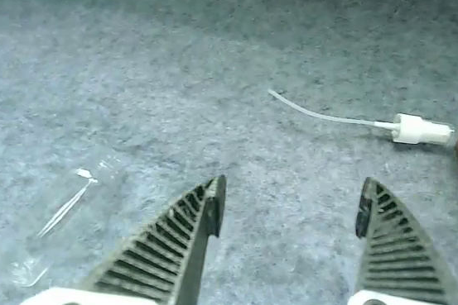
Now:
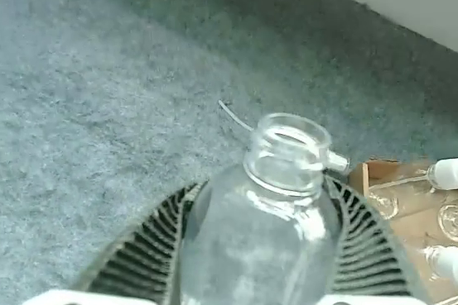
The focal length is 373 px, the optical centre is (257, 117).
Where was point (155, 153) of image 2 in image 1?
[210, 166]
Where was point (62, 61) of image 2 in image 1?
[93, 88]
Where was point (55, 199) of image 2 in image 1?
[109, 239]
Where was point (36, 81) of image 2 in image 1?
[70, 115]
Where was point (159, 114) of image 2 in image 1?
[205, 122]
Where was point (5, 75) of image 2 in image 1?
[39, 116]
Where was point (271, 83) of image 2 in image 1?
[326, 58]
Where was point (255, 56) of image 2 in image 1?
[300, 33]
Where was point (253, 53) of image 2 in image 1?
[298, 30]
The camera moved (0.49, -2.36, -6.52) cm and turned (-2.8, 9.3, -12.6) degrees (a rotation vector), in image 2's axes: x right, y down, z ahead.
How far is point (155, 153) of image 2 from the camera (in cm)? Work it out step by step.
In image 1: (210, 166)
Lens distortion: small
Corrected for the turn = (210, 166) rotated by (2.8, -9.3, 12.6) degrees = (139, 131)
Shift in y = 131 − 153 = -22 px
Pixels from centre = 131 − 117 = 14 px
Depth = (focal length × move down − pixels from centre × move ahead) / shift = (373 × (-2.36) − 14 × (-6.52)) / (-22) = (-880.28 − (-91.28)) / (-22) = -789 / (-22) = 35.9 cm
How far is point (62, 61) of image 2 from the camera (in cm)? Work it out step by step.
In image 1: (93, 88)
Lens distortion: small
Corrected for the turn = (93, 88) rotated by (2.8, -9.3, 12.6) degrees = (27, 21)
Shift in y = 21 − 61 = -40 px
Pixels from centre = 21 − 117 = -96 px
Depth = (focal length × move down − pixels from centre × move ahead) / shift = (373 × (-2.36) − (-96) × (-6.52)) / (-40) = (-880.28 − 625.92) / (-40) = -1506.2 / (-40) = 37.7 cm
